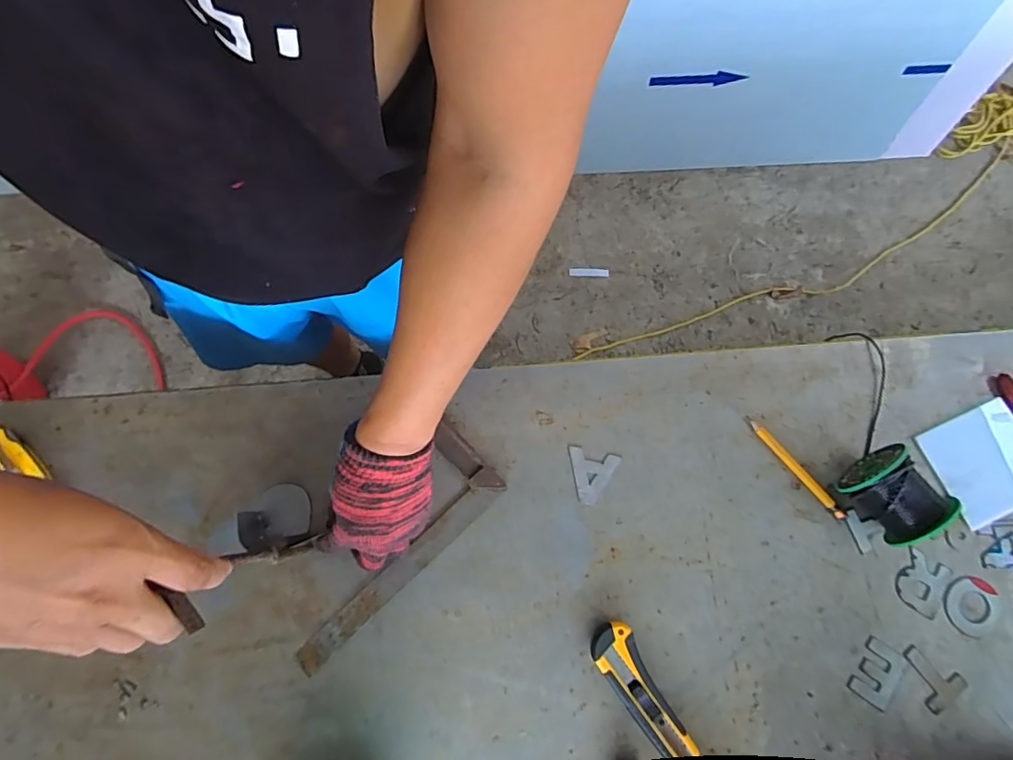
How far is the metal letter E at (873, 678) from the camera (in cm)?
50.7
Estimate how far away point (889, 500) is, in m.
0.487
